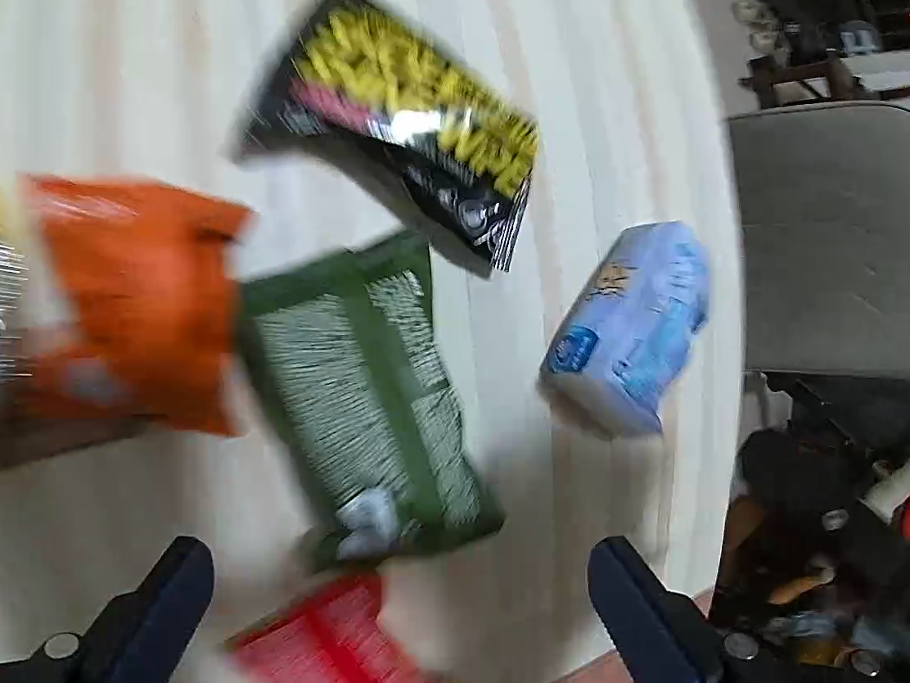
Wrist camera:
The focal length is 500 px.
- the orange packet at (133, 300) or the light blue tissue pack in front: orange packet
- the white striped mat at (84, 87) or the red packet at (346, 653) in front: white striped mat
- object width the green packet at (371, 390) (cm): 6.4
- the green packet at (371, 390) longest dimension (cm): 11.2
